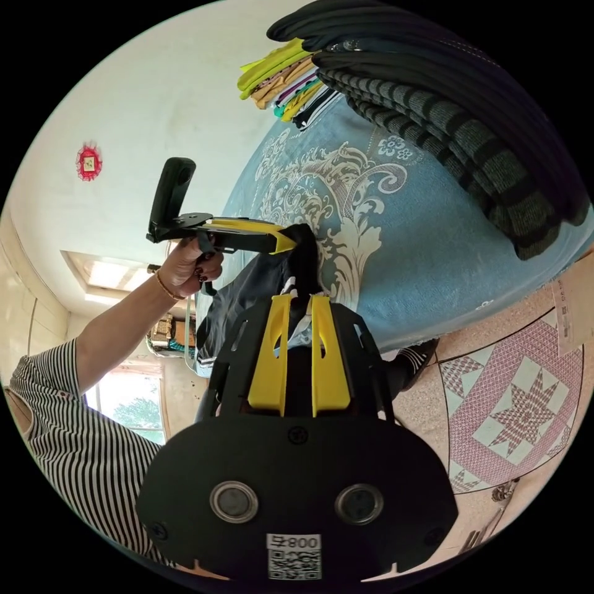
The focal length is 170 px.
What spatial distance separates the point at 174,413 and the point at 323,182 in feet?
16.585

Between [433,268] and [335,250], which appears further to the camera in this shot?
[335,250]

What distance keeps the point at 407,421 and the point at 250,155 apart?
1.916 metres

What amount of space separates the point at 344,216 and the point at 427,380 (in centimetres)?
86.1

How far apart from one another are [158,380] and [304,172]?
193.42 inches

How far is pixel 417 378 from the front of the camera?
65.7cm

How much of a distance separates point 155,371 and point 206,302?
3.585m

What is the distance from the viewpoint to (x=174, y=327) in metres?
3.110

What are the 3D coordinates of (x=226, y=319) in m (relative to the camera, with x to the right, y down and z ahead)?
(-0.293, 0.072, 0.653)

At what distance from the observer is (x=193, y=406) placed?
3.374 metres

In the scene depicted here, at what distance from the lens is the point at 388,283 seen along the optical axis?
20.1 cm

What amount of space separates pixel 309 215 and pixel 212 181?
125.2 centimetres

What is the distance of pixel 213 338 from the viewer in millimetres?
882

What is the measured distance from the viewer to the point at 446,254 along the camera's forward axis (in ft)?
0.470

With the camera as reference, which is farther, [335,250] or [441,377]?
[441,377]

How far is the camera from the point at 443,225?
14.0cm

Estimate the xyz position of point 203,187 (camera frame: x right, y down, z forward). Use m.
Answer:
(-0.767, -0.908, 1.091)

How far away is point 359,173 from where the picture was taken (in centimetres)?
24.5

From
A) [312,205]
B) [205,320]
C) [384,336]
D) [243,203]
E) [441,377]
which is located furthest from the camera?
[205,320]

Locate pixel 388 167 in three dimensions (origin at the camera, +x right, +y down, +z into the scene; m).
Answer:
(0.136, -0.204, 0.197)

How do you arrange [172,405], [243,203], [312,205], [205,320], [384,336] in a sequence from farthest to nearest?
[172,405] > [205,320] > [243,203] > [312,205] > [384,336]

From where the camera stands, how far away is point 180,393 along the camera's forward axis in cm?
331.4

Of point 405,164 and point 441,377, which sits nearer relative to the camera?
point 405,164
